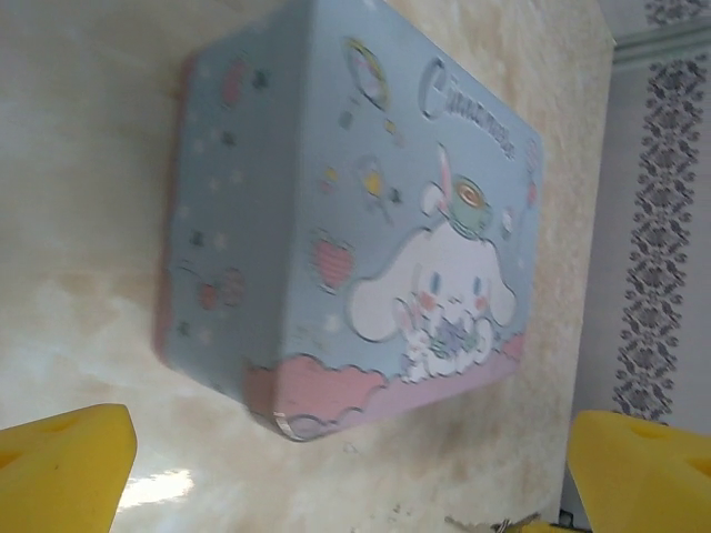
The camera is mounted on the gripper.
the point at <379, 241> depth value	13.6 centimeters
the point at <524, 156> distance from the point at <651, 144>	59.6 centimeters
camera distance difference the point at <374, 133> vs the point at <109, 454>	4.4 centimeters
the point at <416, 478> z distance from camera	30.8 centimeters
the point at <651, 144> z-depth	66.0 centimeters
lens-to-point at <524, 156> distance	21.7 centimeters
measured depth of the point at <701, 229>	60.7 centimeters
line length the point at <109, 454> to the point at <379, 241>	8.8 centimeters
